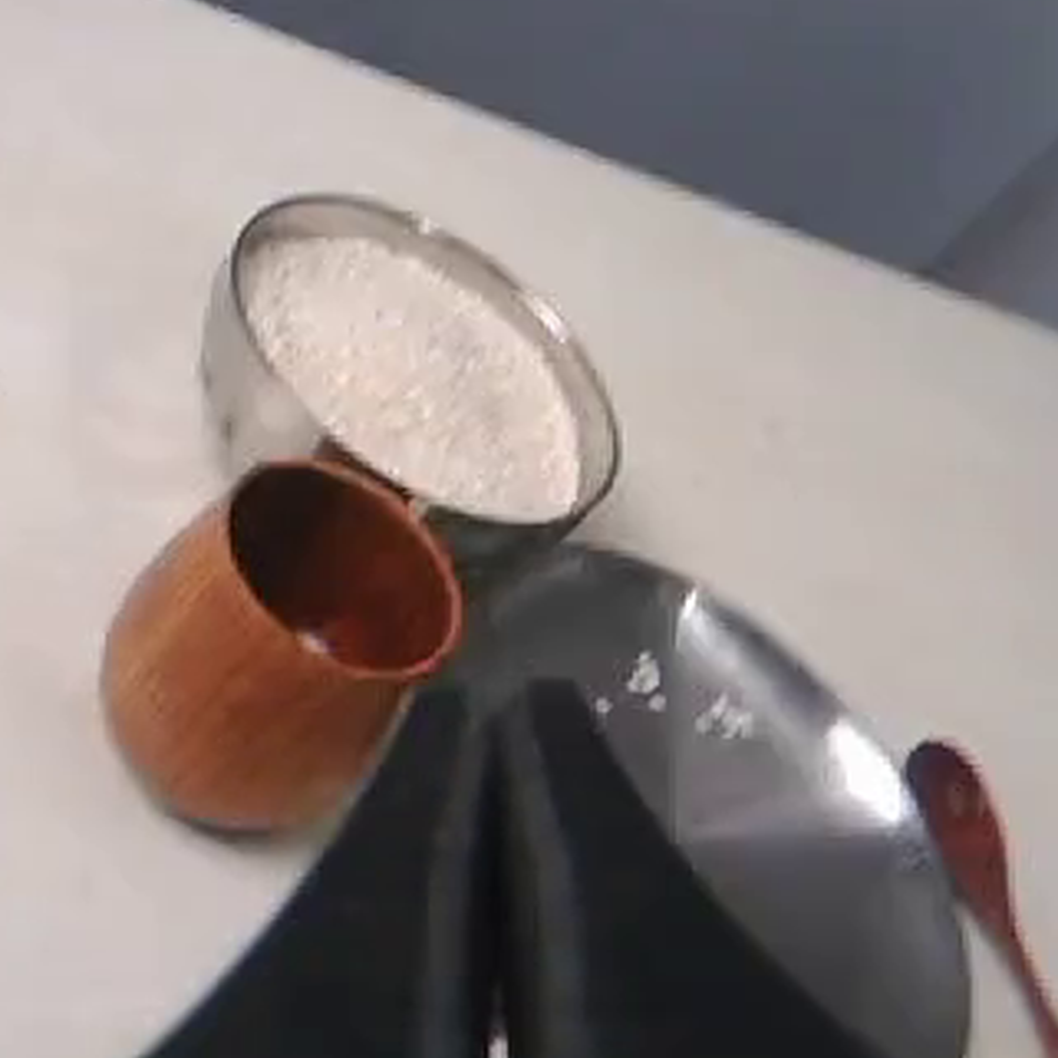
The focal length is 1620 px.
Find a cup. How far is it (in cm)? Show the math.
Pixel: (275, 641)
Endpoints: (161, 803), (384, 488)
Size in the image = √((384 − 161)² + (803 − 488)²) = 386 px
Actual size ≈ 9.3 cm
Depth = focal length × actual size / size in the image = 1620 × 9.3 / 386 = 39.0 cm
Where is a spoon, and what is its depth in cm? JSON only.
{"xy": [1006, 924], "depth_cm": 56.4}
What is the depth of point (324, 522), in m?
0.42
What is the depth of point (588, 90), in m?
1.09
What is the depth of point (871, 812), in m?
0.55
